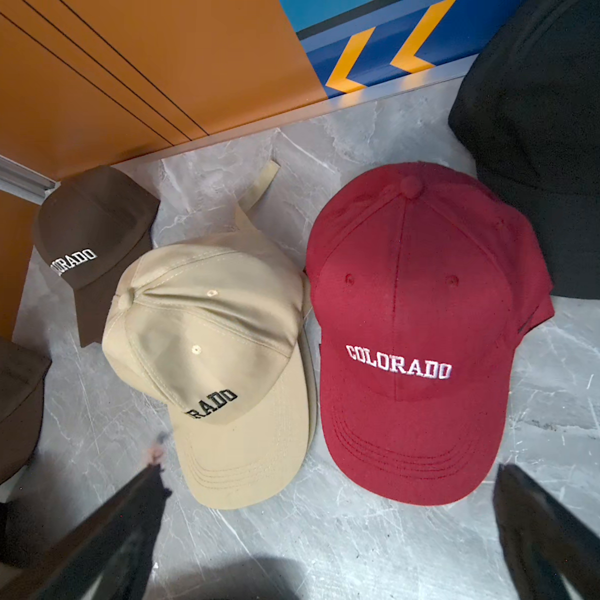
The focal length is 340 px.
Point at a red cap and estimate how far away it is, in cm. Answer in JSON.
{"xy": [427, 267], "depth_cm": 21.7}
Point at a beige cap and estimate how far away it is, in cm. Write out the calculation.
Location: (204, 321)
Edges: (199, 238), (213, 507)
Apparent span = √((213 − 199)² + (507 − 238)²) = 269 px
Actual span ≈ 25.3 cm
Distance from the camera = focal length × actual span ÷ apparent span = 340 × 25.3 ÷ 269 = 32.0 cm
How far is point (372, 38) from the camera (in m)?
0.372
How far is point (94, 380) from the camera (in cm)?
48.5
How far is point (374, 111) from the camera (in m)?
0.399
